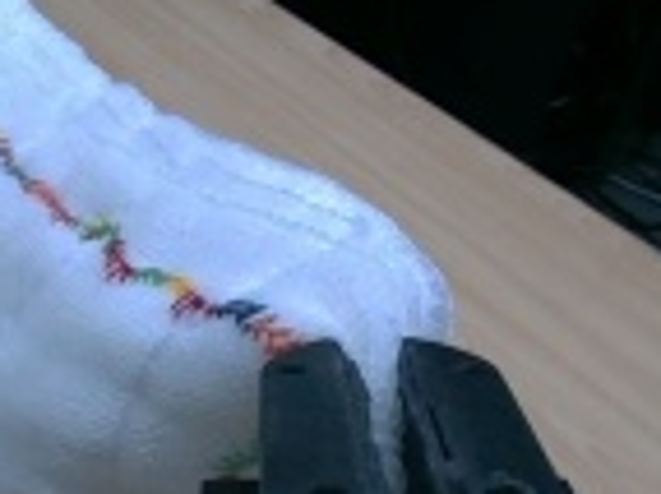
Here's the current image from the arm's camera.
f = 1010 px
**Question:** Distance from point x=524, y=362 to point x=552, y=191? Give it in centimeters.
**Answer:** 18.3 centimeters

**Question:** Distance from point x=177, y=85 to point x=214, y=122? Give it in centimeters.
**Answer:** 4.7 centimeters

**Question:** What's farther from the viewpoint: point x=561, y=108 or point x=589, y=362?
**Answer:** Point x=561, y=108

**Question:** What is the depth value of point x=552, y=191? Give it in centimeters.
**Answer:** 63.8 centimeters

**Question:** Is point x=524, y=362 more in the foreground than point x=214, y=122?
**Answer:** Yes

**Question:** Measure point x=561, y=108 to point x=589, y=362, straight line. Give it in centimeters.
**Answer:** 144.7 centimeters

**Question:** Let me know the depth of point x=177, y=85. Give it in centimeters.
**Answer:** 63.3 centimeters

**Question:** I want to know how far point x=224, y=16 is from the camera. Give it in centimeters.
**Answer:** 73.9 centimeters

